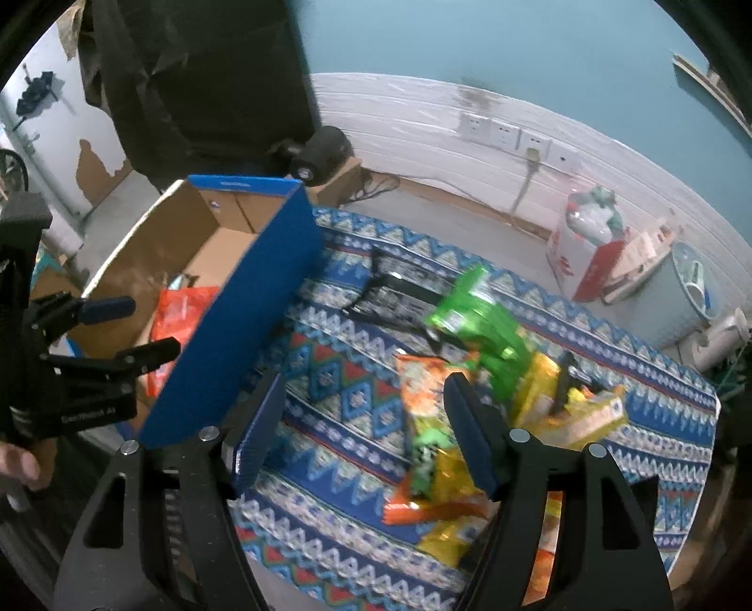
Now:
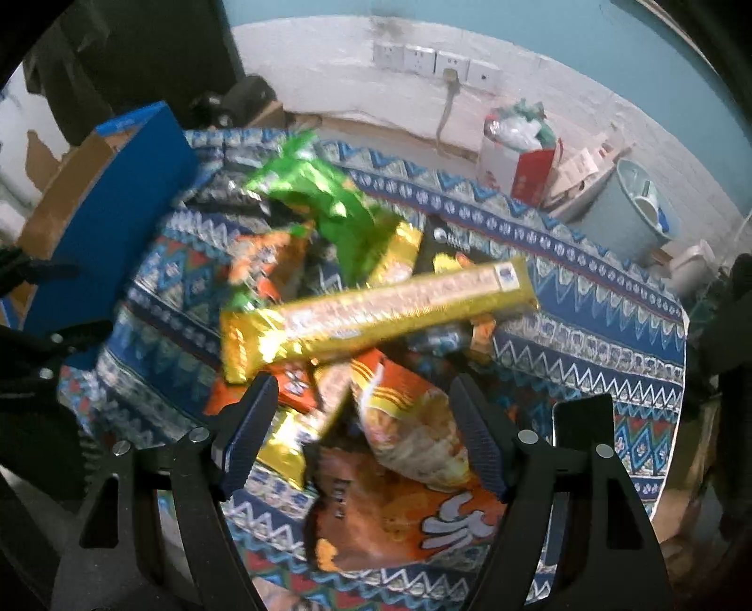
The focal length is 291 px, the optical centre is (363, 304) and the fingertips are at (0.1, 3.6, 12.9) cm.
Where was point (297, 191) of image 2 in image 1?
[481, 335]
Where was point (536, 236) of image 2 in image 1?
[627, 358]
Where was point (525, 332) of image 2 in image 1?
[610, 435]
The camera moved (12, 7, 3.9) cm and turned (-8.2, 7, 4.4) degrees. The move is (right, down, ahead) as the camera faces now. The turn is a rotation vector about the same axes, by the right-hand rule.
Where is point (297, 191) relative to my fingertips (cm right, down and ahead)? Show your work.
Same point in image 1: (481, 335)
Lens distortion: too large to triangulate
Depth by eye ≈ 20.1 cm
Right of the camera ≈ -4.9 cm
Down from the camera ≈ -8.4 cm
From the fingertips = (right, down, depth) - fingertips = (-4.9, -8.4, 20.1) - (0.1, 3.6, 12.9) = (-5.0, -12.0, 7.2) cm
Between the fingers? no
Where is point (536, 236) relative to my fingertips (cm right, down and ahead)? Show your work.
Same point in image 1: (627, 358)
Lens distortion: too large to triangulate
Depth by eye ≈ 23.6 cm
Right of the camera ≈ 16.4 cm
Down from the camera ≈ -6.5 cm
From the fingertips = (right, down, depth) - fingertips = (16.4, -6.5, 23.6) - (0.1, 3.6, 12.9) = (16.3, -10.1, 10.7) cm
Between the fingers? no
